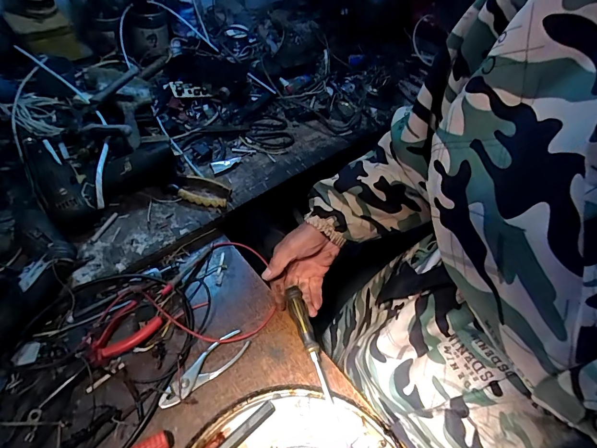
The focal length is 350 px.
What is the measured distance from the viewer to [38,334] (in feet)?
1.426

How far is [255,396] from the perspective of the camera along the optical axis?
446mm

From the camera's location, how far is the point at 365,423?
0.435 m

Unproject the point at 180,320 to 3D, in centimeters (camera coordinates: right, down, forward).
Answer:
(-16.3, 13.2, 48.4)

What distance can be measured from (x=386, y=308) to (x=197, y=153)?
41.8 centimetres

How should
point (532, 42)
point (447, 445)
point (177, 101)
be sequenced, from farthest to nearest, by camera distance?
point (177, 101)
point (447, 445)
point (532, 42)

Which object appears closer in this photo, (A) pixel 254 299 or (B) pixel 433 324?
(B) pixel 433 324

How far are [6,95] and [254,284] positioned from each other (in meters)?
0.567

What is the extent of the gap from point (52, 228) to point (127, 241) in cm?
9.5

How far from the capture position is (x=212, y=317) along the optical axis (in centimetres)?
50.5

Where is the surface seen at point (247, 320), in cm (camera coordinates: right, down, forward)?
(-7.4, 14.1, 51.5)

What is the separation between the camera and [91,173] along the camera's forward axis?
0.526 metres

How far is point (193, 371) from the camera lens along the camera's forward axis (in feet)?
1.465

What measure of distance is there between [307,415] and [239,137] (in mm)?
501

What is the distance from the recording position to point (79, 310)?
18.00 inches

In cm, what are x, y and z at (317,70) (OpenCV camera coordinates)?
(4.9, -39.8, 91.5)

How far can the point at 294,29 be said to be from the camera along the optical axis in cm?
93.7

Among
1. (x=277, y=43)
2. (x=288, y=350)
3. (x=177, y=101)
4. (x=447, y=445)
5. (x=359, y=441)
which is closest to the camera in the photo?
(x=447, y=445)

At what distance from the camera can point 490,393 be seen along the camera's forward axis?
0.329 m

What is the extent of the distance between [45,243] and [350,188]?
0.400 m

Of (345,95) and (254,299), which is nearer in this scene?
(254,299)

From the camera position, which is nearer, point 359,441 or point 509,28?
point 509,28

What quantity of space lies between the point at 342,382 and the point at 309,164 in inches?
15.59
